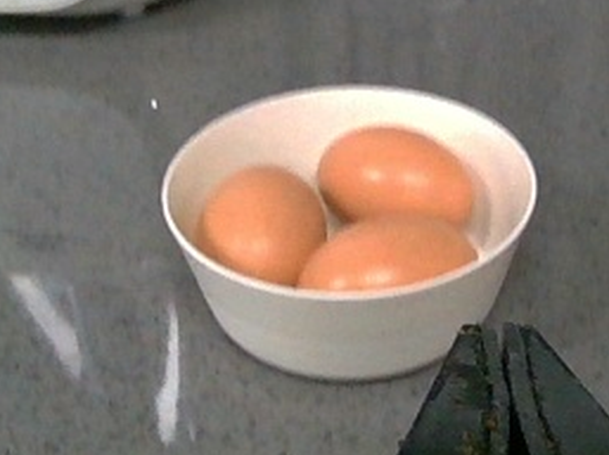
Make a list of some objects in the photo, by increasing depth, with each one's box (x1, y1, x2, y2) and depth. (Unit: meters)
1. white bowl: [161, 85, 536, 379]; 0.271 m
2. brown egg: [299, 216, 476, 291]; 0.277 m
3. brown egg: [194, 166, 327, 287]; 0.295 m
4. brown egg: [318, 126, 476, 228]; 0.327 m

